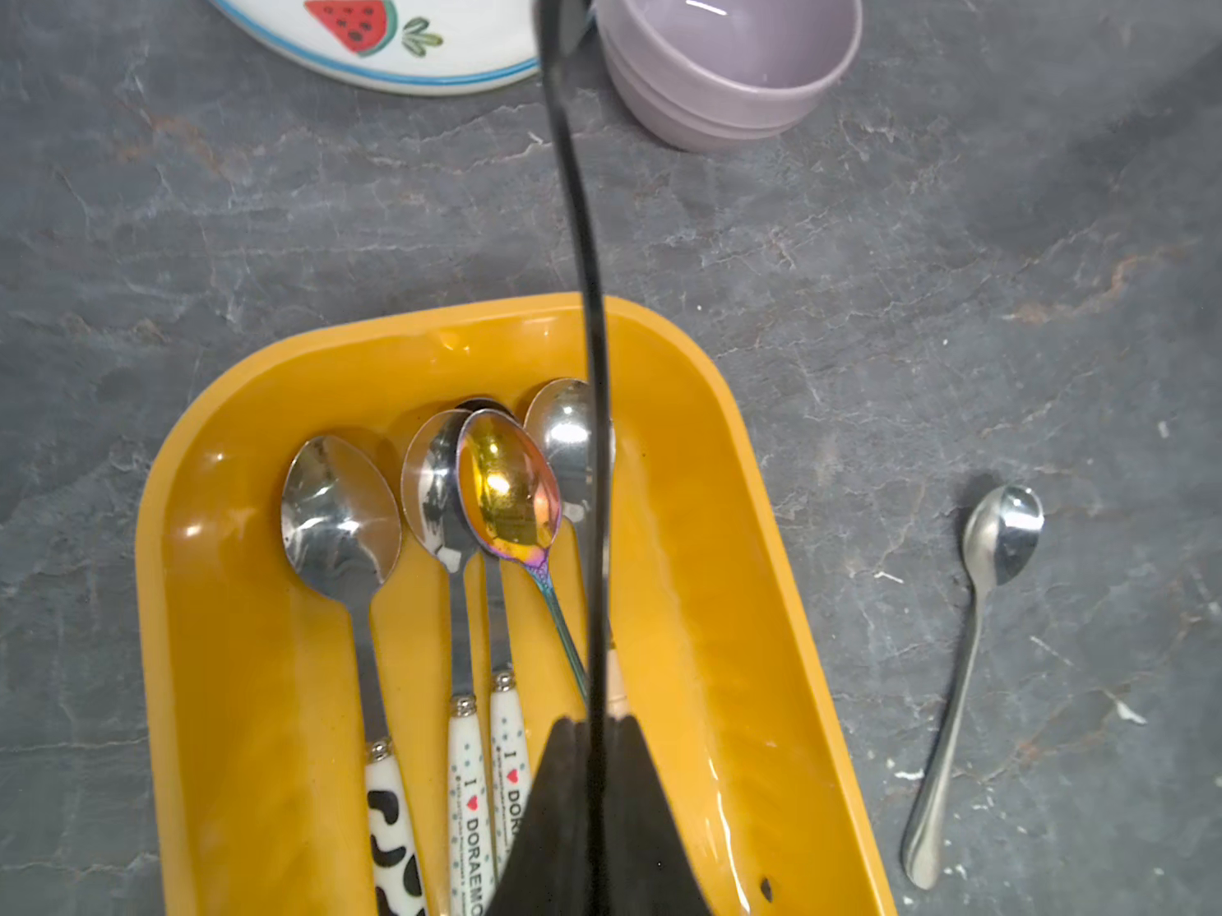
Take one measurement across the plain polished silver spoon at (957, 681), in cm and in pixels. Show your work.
Physical size ≈ 16.3 cm
Endpoints: (903, 865), (1016, 485)
Size in pixels = sqrt((1016 - 903)^2 + (865 - 485)^2) = 396 px
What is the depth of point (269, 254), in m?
0.221
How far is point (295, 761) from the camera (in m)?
0.175
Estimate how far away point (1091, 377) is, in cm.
30.8
